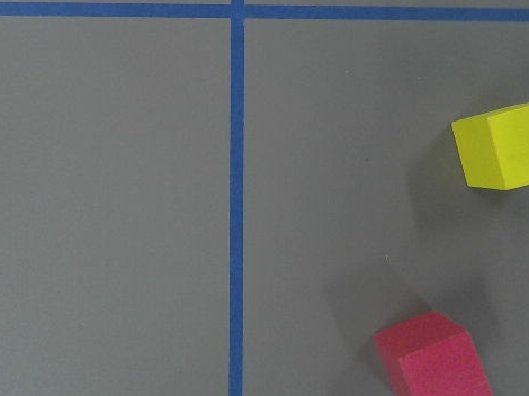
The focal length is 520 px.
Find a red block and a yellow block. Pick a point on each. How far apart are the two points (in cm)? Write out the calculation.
Red block: at (438, 377), depth: about 33.4 cm
Yellow block: at (510, 145), depth: about 33.3 cm
Gap across the image: about 15.5 cm
Depth gap = 33.4 - 33.3 = 0.1 cm
Total distance = sqrt(gap across the image^2 + depth gap^2) = sqrt(15.5^2 + 0.1^2) = 15.5 cm
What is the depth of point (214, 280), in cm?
38.2
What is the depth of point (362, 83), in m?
0.382
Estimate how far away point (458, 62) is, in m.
0.383
